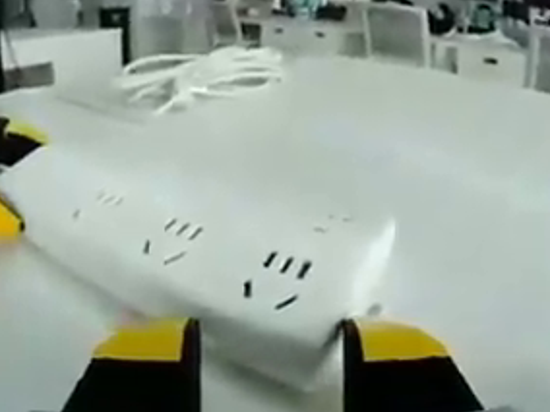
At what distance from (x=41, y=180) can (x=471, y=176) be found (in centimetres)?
28.8

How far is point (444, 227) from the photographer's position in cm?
22.0

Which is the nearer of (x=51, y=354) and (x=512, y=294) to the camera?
(x=51, y=354)

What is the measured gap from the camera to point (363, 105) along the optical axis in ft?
1.569

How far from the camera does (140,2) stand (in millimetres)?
3946

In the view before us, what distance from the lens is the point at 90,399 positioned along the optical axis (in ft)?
0.232

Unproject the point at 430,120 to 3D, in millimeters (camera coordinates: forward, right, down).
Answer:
(425, 174, -91)

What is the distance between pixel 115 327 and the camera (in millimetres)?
147

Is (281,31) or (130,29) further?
(130,29)

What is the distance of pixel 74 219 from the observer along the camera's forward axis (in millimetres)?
173

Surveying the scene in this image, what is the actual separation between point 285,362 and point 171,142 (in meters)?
0.250

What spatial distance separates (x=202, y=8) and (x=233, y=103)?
340.4cm

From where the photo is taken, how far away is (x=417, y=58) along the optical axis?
2071 millimetres

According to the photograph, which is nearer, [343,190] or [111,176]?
[111,176]

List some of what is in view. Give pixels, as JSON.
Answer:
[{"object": "coiled cable", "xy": [208, 76]}]

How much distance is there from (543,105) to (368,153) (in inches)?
17.73

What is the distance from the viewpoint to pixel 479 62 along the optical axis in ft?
6.203

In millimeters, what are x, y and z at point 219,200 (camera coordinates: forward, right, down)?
(169, -23, -2)
